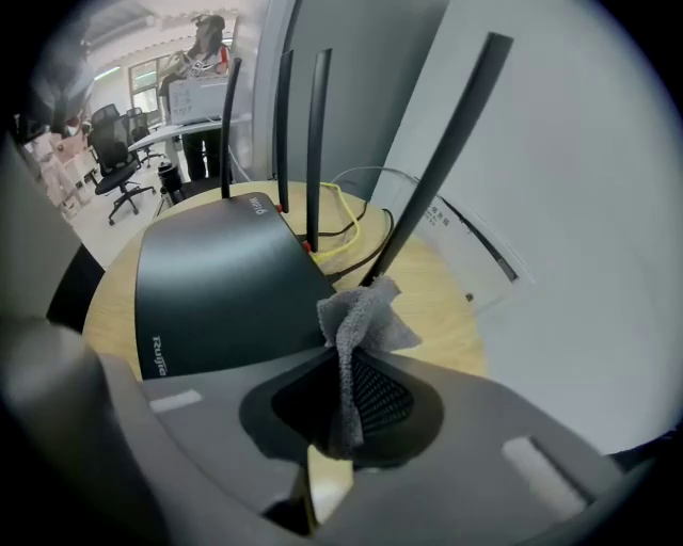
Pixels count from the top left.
- in the picture how much farther away the spot at (254, 230) is than the cloth at (358, 316)
- 0.054 m
- Compare the depth of the spot at (239, 219) and the slanted antenna at (438, 160); which is closer to the camera?
- The slanted antenna at (438, 160)
- How much further away from here is the spot at (374, 218) than the spot at (279, 372)?
- 0.249 m
